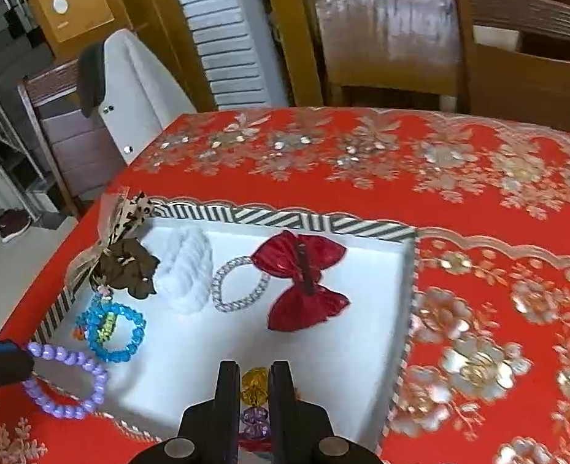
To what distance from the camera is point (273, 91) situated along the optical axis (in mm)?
1177

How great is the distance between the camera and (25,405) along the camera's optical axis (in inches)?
11.28

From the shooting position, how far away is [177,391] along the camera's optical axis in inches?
11.04

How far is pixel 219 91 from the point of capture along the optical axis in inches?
45.57

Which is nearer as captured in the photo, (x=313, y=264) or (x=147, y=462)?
(x=147, y=462)

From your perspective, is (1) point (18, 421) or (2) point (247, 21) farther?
(2) point (247, 21)

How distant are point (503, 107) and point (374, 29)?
0.35m

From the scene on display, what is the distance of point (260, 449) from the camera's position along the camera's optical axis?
0.767 ft

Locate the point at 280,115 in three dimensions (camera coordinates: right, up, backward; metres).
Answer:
(-0.005, 0.186, -0.589)

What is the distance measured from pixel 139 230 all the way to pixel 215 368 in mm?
207

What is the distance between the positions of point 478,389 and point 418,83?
2.672 feet

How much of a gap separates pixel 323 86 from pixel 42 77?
80.0 cm

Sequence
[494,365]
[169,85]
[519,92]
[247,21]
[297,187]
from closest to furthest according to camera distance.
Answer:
1. [494,365]
2. [297,187]
3. [519,92]
4. [169,85]
5. [247,21]

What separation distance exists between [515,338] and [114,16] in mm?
1195

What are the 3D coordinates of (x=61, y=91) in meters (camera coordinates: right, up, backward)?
(-0.595, 0.404, -0.855)

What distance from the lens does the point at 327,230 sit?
1.157 feet

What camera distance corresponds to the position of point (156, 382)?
0.29 meters

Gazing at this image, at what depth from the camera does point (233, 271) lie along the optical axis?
0.36 meters

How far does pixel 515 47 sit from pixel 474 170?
0.69 metres

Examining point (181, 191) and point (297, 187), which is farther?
point (181, 191)

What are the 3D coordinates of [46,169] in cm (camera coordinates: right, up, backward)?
(-148.6, 43.7, -203.8)

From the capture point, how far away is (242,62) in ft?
3.48

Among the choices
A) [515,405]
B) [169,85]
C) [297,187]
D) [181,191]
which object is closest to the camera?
[515,405]
